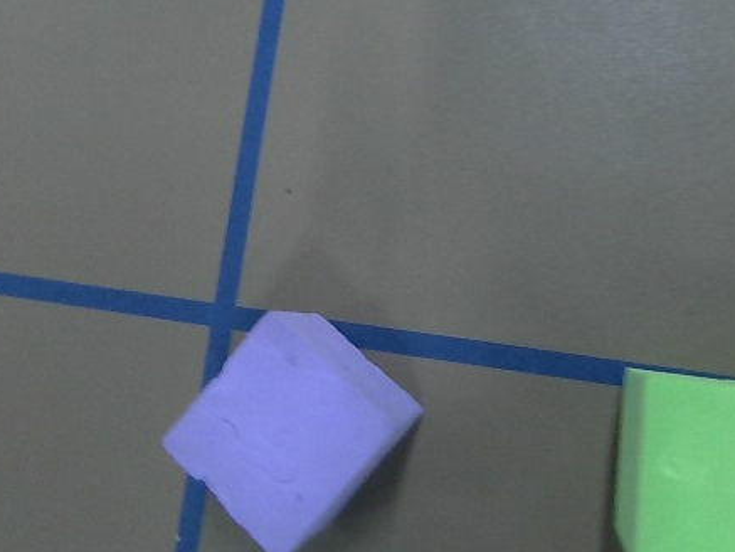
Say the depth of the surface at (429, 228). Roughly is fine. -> around 32 centimeters
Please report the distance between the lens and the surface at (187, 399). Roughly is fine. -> around 34 centimeters
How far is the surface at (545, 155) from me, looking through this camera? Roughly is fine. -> around 31 centimeters
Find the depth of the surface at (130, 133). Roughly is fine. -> around 36 centimeters
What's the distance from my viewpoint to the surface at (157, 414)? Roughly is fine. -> around 34 centimeters
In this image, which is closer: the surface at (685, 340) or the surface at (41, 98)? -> the surface at (685, 340)
